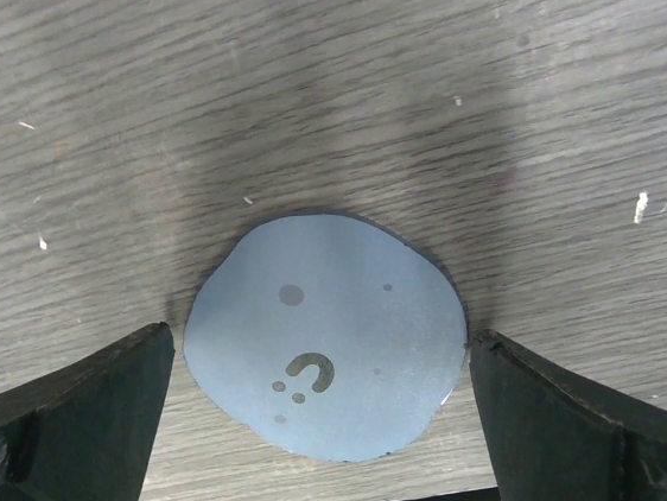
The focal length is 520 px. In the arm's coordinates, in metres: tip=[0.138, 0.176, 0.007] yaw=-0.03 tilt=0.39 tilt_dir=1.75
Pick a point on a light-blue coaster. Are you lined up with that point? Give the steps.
Light-blue coaster: at (323, 343)
Going straight down, the gripper lands at: (320, 335)
Offset right in the picture ~ 0.001 m
Offset up in the picture ~ -0.003 m
Picture right, in the arm's axes = (cos(yaw), sin(yaw)) = (cos(-0.03), sin(-0.03)) = (1.000, -0.030)
Picture up, in the arm's axes = (-sin(yaw), cos(yaw)) = (0.030, 1.000)
Move = offset right * picture right + offset up * picture up = 0.001 * (1.000, -0.030) + (-0.003) * (0.030, 1.000) = (0.001, -0.003) m
New position = tip + move = (0.138, 0.176) + (0.001, -0.003) = (0.139, 0.173) m
Distance to move = sqrt(0.001**2 + (-0.003)**2) = 0.003 m
Lined up (within 0.02 m)? 0.003 < 0.02, so yes
